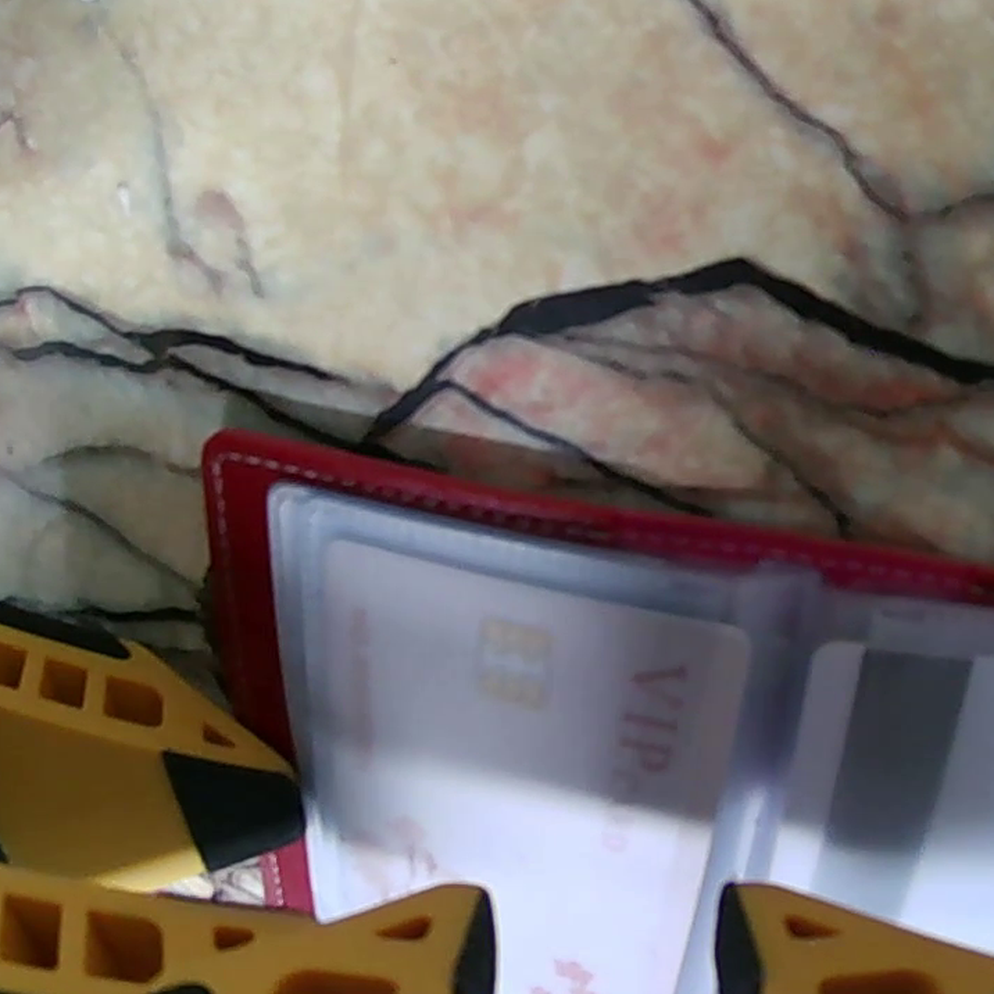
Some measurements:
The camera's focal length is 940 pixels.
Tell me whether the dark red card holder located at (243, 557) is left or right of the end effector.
Left.
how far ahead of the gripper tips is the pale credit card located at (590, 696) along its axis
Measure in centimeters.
Approximately 2.1 cm.
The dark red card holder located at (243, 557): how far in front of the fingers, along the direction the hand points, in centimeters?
Approximately 4.0 cm.
